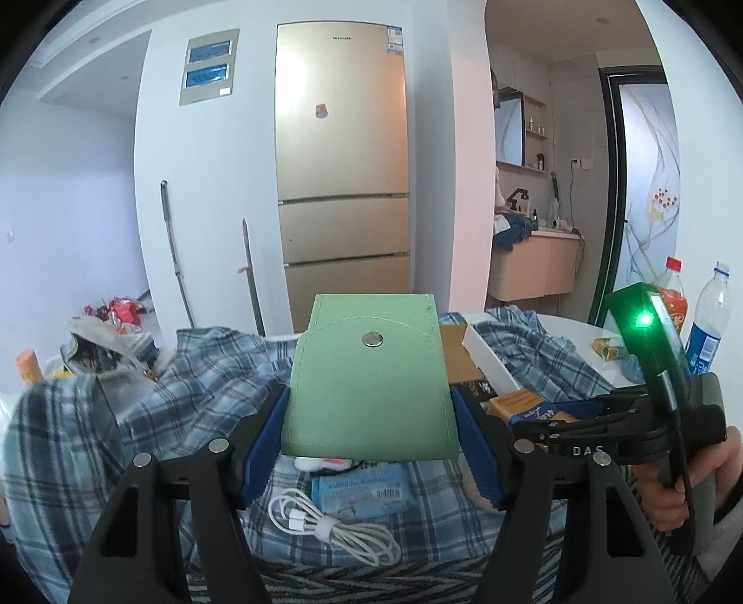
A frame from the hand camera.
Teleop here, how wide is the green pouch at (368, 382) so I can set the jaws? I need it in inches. 2.6 inches
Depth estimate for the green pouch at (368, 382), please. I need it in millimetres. 115 millimetres
